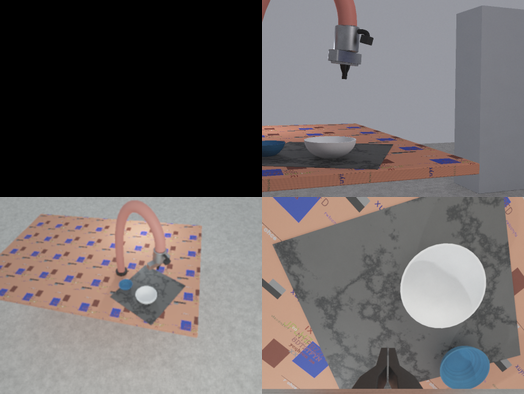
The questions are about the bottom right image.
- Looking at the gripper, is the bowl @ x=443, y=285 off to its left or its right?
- Right
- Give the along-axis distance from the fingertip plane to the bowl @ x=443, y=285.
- 20.9cm
